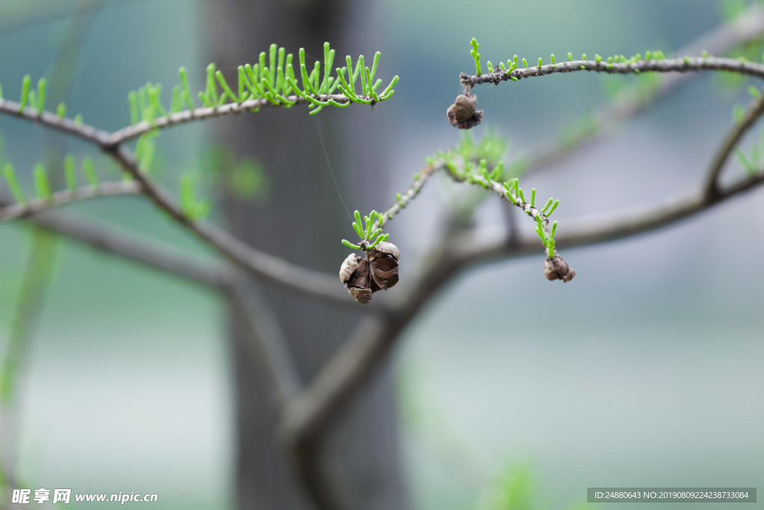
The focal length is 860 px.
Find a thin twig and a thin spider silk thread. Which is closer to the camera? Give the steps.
Thin twig: pixel (214, 113), depth ~ 37.3 cm
Thin spider silk thread: pixel (331, 171), depth ~ 42.3 cm
Compare the depths: 37.3 < 42.3
Closer: thin twig
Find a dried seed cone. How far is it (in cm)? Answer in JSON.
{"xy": [371, 272], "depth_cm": 30.8}
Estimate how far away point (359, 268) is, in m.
0.31
